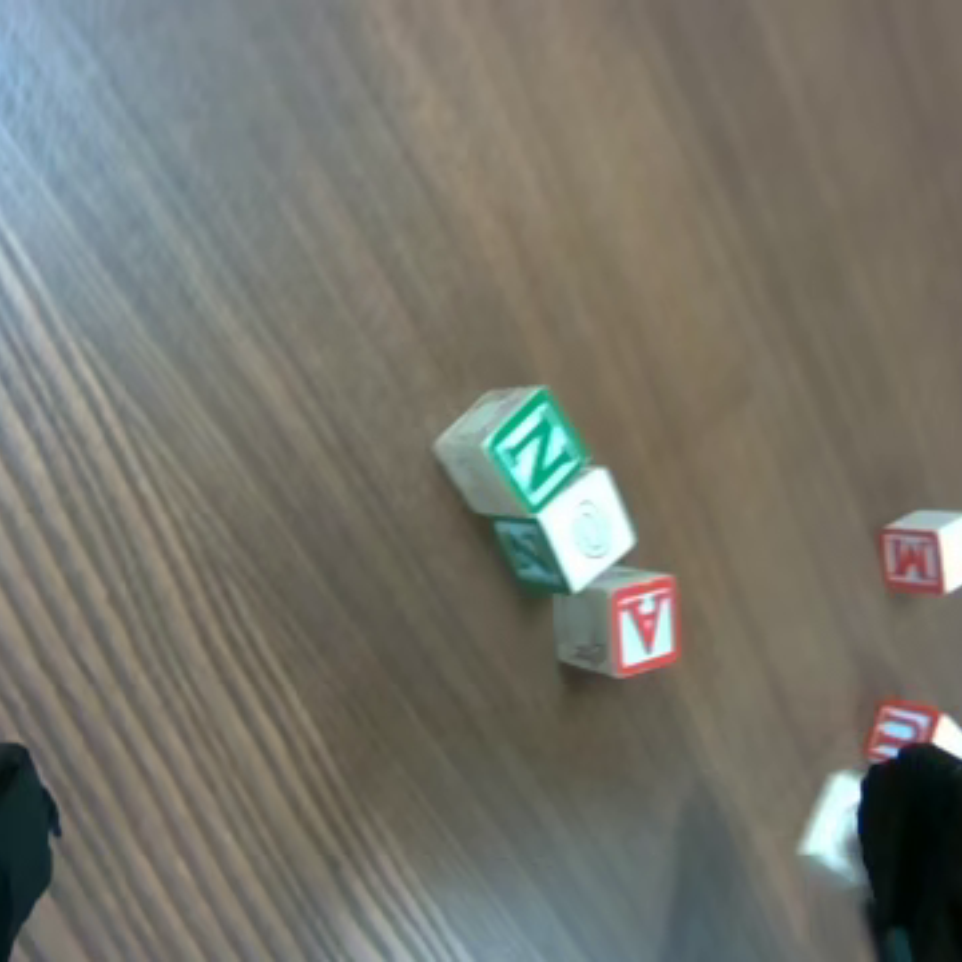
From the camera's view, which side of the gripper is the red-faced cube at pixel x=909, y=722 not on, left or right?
left

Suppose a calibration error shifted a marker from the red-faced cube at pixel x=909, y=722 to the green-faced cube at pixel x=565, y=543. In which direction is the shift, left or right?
left

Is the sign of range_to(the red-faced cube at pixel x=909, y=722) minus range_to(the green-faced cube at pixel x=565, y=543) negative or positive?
positive

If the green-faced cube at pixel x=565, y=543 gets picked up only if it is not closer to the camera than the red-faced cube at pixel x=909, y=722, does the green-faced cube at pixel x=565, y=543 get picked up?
no

